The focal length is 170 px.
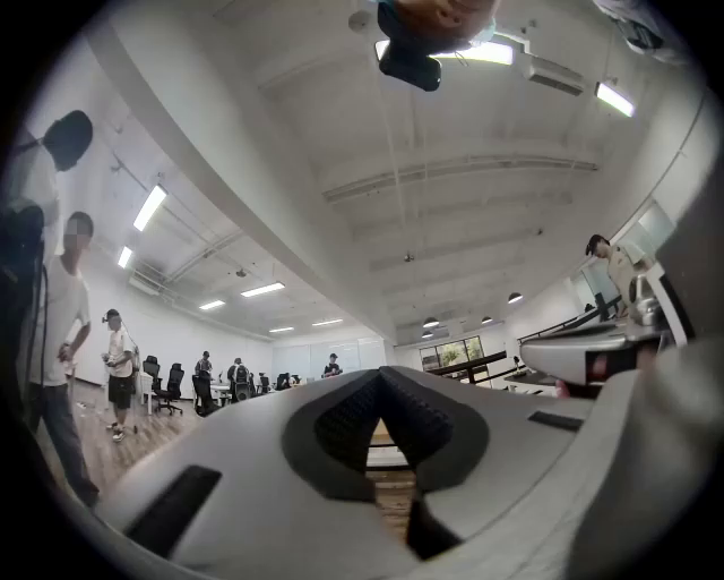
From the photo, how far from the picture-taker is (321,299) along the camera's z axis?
19.971 ft

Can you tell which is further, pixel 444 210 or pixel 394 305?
pixel 394 305

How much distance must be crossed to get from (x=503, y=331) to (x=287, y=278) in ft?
29.293

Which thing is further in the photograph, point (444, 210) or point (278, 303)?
point (278, 303)

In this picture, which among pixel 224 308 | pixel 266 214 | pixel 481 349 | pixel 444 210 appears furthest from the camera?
pixel 481 349

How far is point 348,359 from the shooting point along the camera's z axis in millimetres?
6067

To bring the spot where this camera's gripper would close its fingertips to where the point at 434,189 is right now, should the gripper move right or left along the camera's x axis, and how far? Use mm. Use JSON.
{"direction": "right", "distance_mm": 1070}

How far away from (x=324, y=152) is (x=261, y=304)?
5.895 metres

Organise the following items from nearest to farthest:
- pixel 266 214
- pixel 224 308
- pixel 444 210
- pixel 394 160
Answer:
pixel 266 214 → pixel 394 160 → pixel 444 210 → pixel 224 308

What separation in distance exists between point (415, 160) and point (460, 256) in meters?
3.438

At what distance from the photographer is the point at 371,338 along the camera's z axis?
6437mm

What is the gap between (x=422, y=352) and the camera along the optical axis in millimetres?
7052

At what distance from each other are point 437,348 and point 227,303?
8.713 meters

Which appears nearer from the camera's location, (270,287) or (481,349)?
(270,287)

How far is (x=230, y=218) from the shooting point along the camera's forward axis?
0.995 metres

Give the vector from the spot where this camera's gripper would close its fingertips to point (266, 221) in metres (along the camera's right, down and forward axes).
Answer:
(-0.788, -0.554, 1.017)

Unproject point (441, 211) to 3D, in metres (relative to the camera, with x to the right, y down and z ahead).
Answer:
(1.388, -1.490, 3.027)

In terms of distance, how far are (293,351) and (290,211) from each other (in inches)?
264.86

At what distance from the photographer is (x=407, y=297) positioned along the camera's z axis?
21.002ft

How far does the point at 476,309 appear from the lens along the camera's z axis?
7248 millimetres

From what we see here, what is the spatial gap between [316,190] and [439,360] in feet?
24.856

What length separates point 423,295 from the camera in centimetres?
638.9

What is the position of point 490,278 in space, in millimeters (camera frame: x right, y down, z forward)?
(4603, -377, 5786)

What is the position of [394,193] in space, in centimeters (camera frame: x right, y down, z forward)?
(38.3, -151.2, 251.5)

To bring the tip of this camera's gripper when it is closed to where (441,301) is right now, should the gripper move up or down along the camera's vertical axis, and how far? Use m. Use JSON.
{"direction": "down", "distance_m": 0.554}

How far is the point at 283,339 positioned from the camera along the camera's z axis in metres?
7.111

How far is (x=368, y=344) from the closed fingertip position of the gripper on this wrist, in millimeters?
6449
